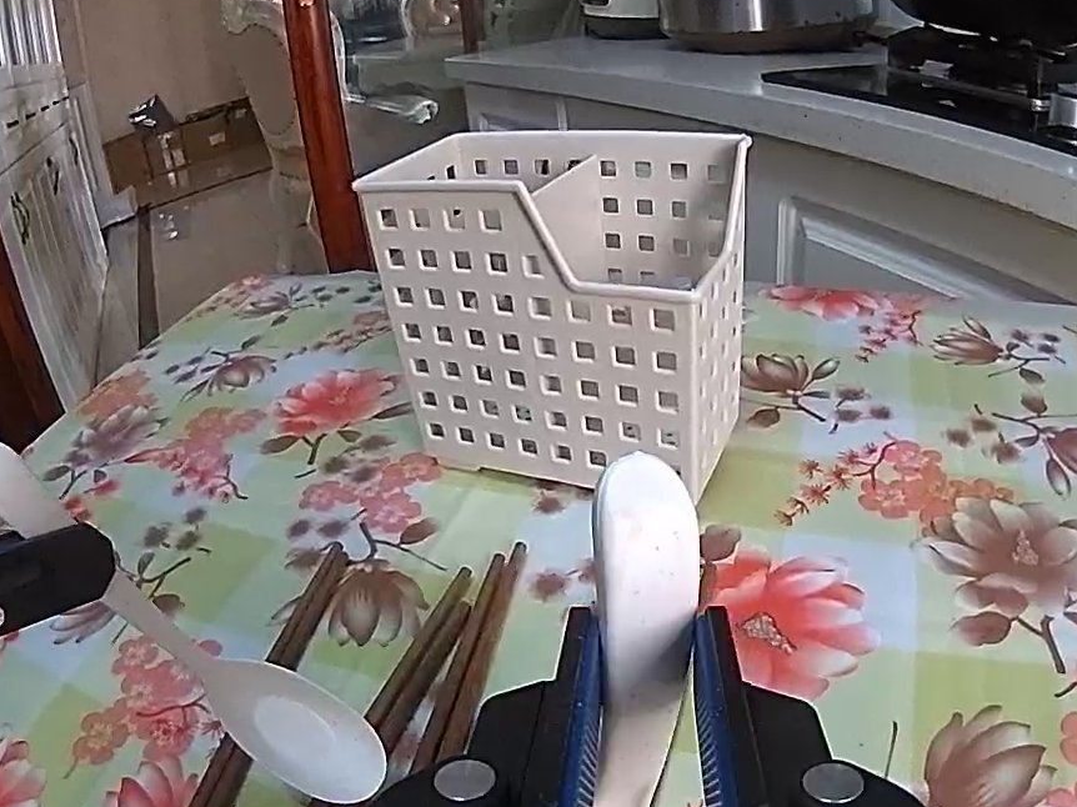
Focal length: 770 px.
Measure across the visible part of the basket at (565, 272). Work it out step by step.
True span ≈ 16.1 cm
Edge pixels: (539, 477), (553, 132)
Span in the image = √((553 - 539)² + (477 - 132)²) = 345 px
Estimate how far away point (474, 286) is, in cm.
30.4
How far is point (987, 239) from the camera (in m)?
0.577
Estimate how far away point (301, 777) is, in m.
0.206
